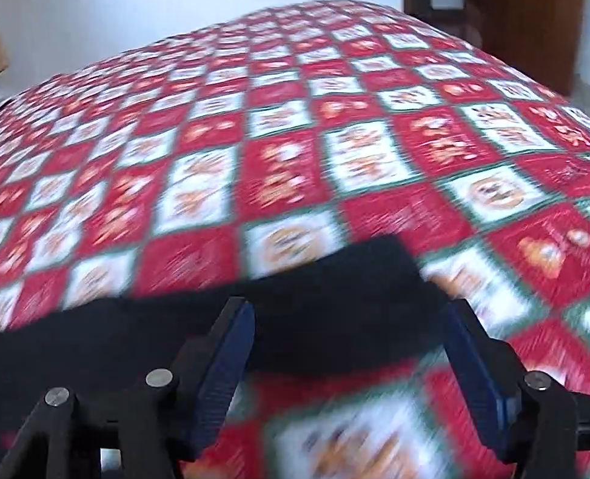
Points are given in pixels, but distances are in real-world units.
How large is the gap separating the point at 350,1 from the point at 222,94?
0.803m

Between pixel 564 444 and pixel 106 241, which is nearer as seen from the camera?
pixel 564 444

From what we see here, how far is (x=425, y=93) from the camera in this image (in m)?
0.500

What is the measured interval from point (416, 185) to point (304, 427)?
25.0 cm

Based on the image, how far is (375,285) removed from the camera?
0.849ft

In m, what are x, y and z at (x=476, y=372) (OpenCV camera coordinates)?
(0.042, 0.033, 0.077)

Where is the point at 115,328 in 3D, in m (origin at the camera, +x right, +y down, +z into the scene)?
(-0.147, 0.074, 0.272)

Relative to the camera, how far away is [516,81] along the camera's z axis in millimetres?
526

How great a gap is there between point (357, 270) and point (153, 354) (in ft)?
0.540

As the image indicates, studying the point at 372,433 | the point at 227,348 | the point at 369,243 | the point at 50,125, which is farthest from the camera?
the point at 50,125

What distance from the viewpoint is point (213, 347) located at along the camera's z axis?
0.093m

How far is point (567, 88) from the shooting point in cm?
169.1

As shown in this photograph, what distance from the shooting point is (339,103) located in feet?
1.660

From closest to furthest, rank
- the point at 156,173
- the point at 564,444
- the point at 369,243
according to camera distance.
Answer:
1. the point at 564,444
2. the point at 369,243
3. the point at 156,173

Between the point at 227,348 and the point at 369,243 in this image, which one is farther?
the point at 369,243

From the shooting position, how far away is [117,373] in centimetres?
24.2

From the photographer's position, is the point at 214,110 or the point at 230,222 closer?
the point at 230,222

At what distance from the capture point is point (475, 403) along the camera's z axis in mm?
75

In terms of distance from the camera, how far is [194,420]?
0.070 meters

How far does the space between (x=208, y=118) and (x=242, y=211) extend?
233mm

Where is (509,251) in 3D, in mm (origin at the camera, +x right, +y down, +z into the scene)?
(160, 12, 248)

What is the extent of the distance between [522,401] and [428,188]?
299 millimetres

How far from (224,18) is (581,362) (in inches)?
90.72
